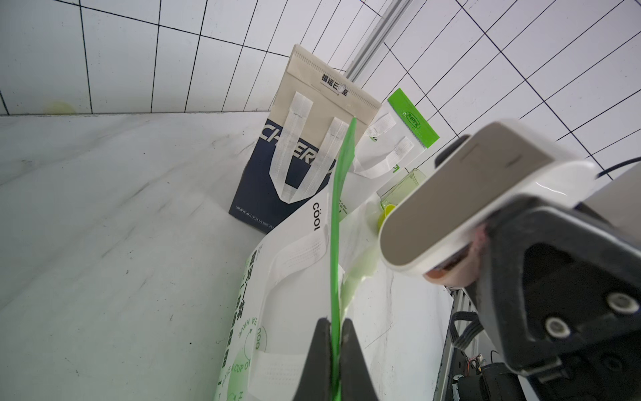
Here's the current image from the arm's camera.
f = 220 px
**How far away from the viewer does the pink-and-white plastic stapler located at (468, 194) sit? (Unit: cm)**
The pink-and-white plastic stapler located at (468, 194) sits about 7.2cm away.

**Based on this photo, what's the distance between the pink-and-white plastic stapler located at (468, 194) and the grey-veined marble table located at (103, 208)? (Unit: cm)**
About 38.9cm.

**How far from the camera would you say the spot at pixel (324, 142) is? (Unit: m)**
I'd say 0.303m.

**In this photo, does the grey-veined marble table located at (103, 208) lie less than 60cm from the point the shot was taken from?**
Yes

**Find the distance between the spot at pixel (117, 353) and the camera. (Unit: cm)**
That's 22.9cm.

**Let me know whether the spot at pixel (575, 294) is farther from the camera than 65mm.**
Yes

